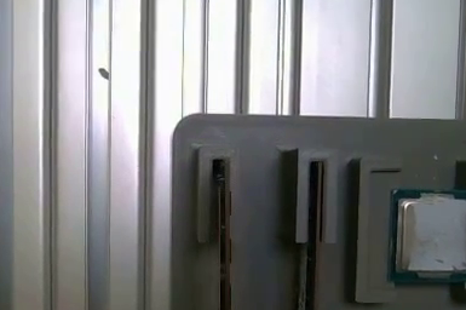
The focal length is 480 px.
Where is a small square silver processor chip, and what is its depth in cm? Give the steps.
Location: (437, 223)
Endpoints: (434, 275), (437, 194)
Apparent span = sqrt((437 - 434)^2 + (275 - 194)^2) = 81 px
Actual span: about 3.2 cm
Depth = focal length * actual span / apparent span = 480 * 3.2 / 81 = 19.0 cm
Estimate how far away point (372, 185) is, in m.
0.19
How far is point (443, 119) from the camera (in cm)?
19.8
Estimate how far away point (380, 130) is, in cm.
19.6
